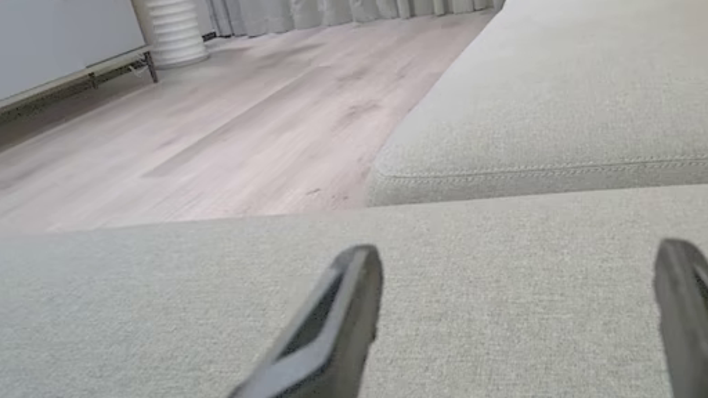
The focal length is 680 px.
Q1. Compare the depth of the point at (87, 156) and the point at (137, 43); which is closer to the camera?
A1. the point at (87, 156)

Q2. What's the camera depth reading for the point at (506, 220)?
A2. 42.8 cm

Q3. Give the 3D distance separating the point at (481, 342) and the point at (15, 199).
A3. 195.4 cm

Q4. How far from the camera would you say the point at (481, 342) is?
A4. 30.3 cm

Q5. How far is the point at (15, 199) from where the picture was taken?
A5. 202.1 cm

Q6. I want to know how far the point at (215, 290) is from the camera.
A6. 41.4 cm

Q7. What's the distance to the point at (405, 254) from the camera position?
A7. 40.6 cm

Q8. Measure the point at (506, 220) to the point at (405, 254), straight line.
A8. 7.2 cm

